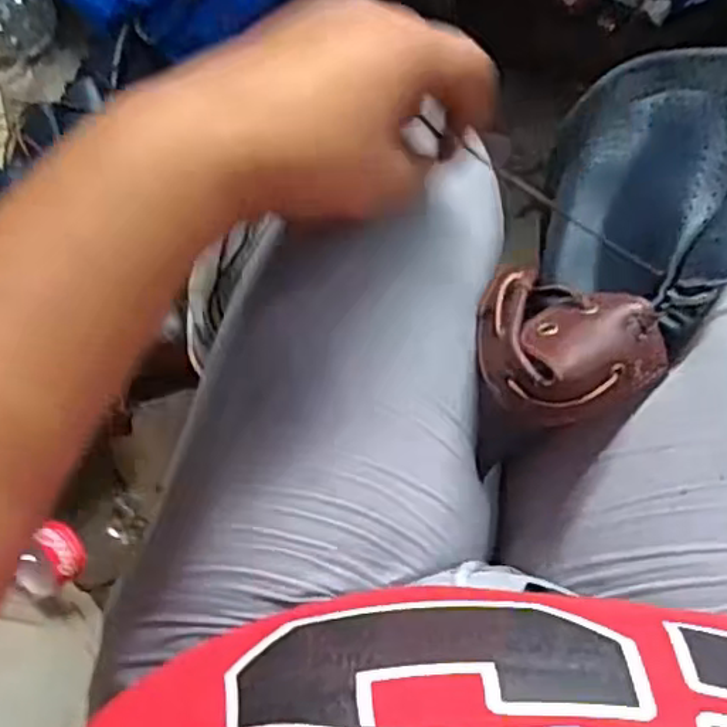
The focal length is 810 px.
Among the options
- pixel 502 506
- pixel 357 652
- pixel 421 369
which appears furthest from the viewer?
pixel 502 506

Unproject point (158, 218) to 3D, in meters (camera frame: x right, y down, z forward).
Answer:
(-0.061, -0.042, 0.247)

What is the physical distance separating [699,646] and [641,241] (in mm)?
177

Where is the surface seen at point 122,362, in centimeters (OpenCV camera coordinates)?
(-7.4, 0.0, 24.9)

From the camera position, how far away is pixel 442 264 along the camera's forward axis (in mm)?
354

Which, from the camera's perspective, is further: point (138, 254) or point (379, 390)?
point (379, 390)

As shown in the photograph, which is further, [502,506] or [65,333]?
[502,506]

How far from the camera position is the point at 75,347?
0.763 feet

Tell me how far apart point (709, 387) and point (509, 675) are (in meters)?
0.169

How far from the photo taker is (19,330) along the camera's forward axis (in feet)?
0.722

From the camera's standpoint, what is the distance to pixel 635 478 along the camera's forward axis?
1.083ft

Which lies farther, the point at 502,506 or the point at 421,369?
the point at 502,506

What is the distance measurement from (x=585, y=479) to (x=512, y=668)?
14.8 cm

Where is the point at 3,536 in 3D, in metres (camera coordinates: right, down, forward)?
(-0.110, 0.053, 0.238)

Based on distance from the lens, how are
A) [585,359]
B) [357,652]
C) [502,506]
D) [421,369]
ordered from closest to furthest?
1. [357,652]
2. [585,359]
3. [421,369]
4. [502,506]

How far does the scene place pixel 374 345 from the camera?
346mm

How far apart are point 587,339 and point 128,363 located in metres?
0.176

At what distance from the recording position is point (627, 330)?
33.0 cm

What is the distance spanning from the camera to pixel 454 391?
1.166ft

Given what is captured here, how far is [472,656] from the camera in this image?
21.5cm

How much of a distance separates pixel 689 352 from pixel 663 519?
67mm

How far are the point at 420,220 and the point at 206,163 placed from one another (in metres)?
0.121

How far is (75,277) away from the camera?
230 millimetres
